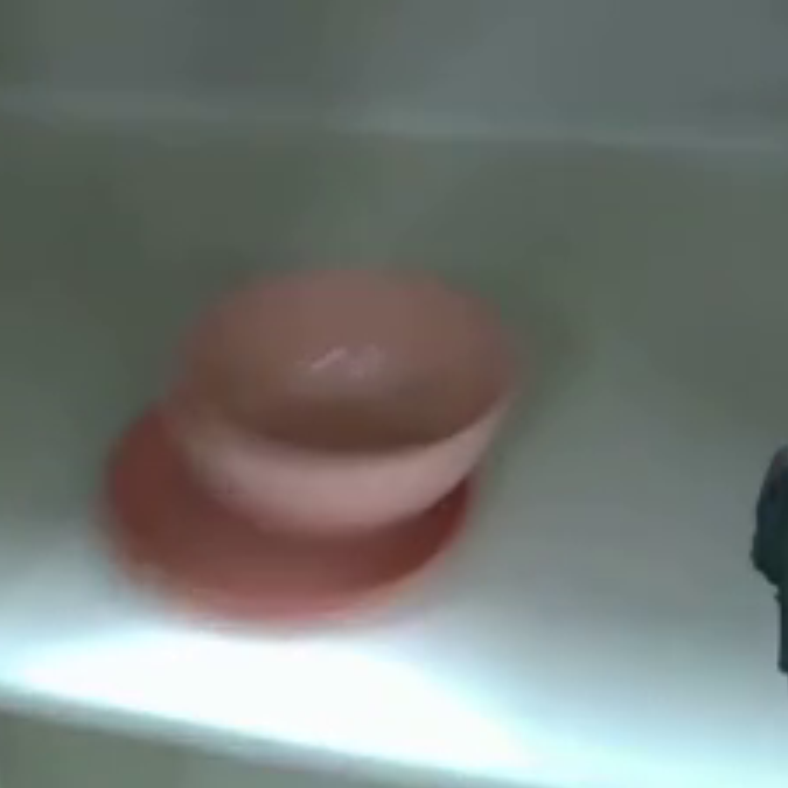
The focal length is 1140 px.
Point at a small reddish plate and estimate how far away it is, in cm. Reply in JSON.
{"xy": [229, 565], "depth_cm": 46.3}
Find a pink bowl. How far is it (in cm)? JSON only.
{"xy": [344, 365], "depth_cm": 51.3}
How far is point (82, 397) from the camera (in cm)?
56.1
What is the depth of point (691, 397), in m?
0.531
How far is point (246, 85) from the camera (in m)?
0.739
